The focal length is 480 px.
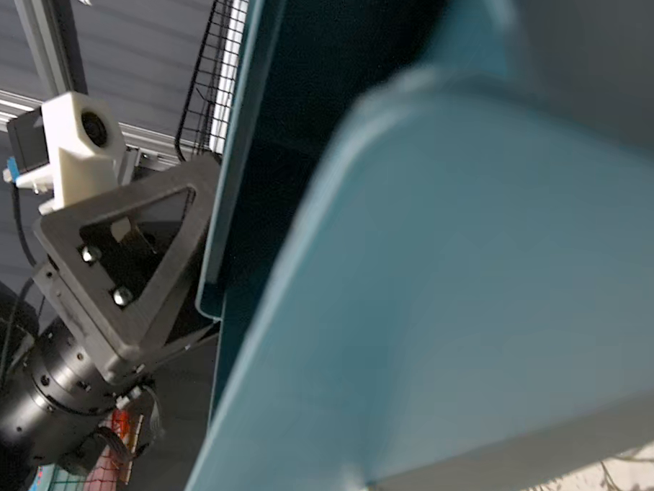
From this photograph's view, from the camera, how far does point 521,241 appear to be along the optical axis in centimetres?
4.2

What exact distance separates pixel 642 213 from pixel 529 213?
0.034ft

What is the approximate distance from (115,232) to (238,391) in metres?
0.155

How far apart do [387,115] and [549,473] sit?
108mm

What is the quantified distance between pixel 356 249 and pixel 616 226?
0.92 inches

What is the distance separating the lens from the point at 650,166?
3.8 cm

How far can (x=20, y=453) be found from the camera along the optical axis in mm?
263

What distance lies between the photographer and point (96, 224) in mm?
204

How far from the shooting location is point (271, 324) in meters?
0.055

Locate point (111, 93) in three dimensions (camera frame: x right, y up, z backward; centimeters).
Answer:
(-30.3, 20.0, -73.6)

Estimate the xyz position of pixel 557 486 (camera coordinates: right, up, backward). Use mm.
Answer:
(143, -139, -281)

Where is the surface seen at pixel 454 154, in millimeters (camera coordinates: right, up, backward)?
(10, 7, -38)

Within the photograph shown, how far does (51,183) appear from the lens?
26.7cm

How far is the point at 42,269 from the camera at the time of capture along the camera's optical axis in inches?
8.31

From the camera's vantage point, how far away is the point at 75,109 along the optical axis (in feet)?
0.846

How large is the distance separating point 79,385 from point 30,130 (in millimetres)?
121

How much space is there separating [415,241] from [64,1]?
0.677 metres

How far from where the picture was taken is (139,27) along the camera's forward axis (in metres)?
0.614
